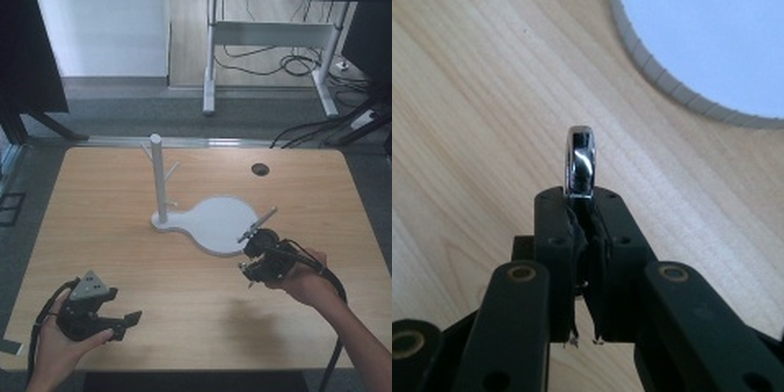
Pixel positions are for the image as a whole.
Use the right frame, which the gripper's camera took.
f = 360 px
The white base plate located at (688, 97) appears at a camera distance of 18.2 cm.
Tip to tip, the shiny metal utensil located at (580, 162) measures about 2.0 cm.
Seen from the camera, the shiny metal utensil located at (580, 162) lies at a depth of 10.0 cm.
